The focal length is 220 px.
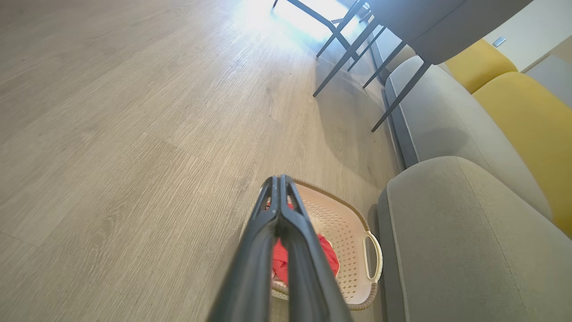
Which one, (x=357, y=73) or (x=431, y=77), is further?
(x=357, y=73)

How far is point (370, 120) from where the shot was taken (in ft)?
4.150

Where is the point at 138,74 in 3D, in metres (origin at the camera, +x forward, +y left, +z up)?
(0.653, 0.445, 0.240)

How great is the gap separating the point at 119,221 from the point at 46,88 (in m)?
0.392

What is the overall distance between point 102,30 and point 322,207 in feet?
2.898

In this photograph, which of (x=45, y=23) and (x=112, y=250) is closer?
(x=112, y=250)

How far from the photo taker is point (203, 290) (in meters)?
0.418

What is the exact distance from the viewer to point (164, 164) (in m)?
0.527

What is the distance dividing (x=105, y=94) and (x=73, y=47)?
201 millimetres

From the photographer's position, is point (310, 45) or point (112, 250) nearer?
point (112, 250)

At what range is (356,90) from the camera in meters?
1.413

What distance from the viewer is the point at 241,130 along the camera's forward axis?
0.725 meters

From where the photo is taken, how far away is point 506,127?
138.5 cm

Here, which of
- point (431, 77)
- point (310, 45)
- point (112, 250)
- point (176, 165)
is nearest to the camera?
point (112, 250)

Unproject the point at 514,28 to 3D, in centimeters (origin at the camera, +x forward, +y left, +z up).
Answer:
(206.6, -233.9, 127.4)

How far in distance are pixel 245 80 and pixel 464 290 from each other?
36.02 inches

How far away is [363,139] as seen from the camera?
1.094 m

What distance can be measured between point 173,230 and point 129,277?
0.106 m

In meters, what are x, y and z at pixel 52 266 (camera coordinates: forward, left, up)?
(0.335, 0.381, -0.186)

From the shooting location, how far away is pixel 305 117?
0.956 m

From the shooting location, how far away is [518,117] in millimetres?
1359

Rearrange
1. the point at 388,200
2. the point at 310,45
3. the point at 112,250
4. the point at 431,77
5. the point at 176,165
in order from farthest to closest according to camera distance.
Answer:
the point at 310,45 → the point at 431,77 → the point at 388,200 → the point at 176,165 → the point at 112,250

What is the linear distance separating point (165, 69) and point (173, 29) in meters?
0.257
